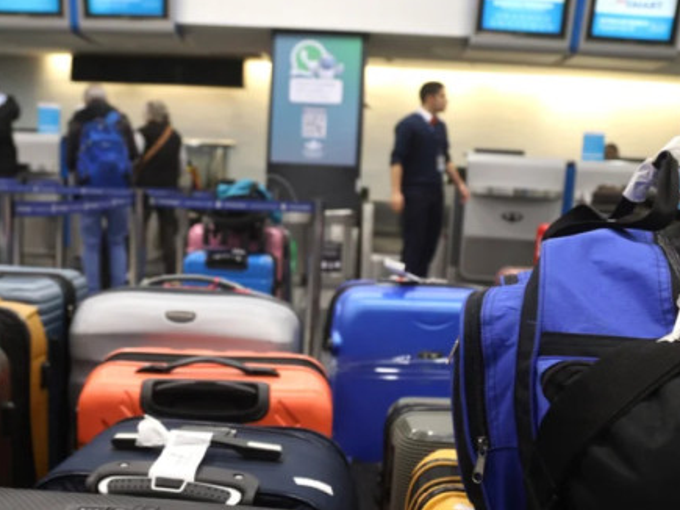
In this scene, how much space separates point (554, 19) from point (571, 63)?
1.01m

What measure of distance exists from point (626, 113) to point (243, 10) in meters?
6.53

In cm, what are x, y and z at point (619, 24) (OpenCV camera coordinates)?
(281, -233, 746)

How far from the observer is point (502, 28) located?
7429mm

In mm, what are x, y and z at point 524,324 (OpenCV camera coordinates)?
(254, 96, 1011)

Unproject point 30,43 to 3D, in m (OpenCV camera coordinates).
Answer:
(-4.08, -2.79, 9.26)

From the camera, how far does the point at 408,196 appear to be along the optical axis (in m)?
5.67

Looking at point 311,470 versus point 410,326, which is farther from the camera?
point 410,326

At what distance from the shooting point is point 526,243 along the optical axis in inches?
278

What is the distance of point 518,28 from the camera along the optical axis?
7.43m

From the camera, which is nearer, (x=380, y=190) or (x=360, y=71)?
(x=360, y=71)

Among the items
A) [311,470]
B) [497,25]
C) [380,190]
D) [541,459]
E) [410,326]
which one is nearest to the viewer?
[541,459]

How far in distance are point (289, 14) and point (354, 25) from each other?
26.7 inches

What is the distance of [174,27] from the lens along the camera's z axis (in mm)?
7525

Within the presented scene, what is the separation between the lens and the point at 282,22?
7.51 meters

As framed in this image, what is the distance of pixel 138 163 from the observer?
669 cm

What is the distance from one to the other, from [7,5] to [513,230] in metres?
5.76

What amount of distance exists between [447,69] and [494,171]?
4.38 meters

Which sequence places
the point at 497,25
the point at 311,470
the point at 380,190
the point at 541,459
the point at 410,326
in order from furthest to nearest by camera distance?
the point at 380,190
the point at 497,25
the point at 410,326
the point at 311,470
the point at 541,459

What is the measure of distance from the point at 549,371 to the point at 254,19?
7.12m

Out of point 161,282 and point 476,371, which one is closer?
point 476,371

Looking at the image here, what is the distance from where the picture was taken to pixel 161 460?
1.15 metres

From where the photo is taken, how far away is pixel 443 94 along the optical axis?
5633 millimetres
